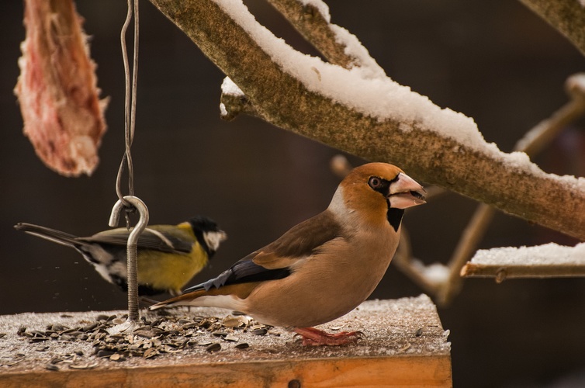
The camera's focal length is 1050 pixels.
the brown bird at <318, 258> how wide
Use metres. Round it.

approximately 0.07 m

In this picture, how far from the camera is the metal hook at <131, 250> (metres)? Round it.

approximately 0.61 m

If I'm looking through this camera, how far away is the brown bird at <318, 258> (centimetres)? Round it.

approximately 59 cm

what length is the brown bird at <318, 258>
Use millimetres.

approximately 169 mm

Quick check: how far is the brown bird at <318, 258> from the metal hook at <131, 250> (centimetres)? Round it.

approximately 11 cm

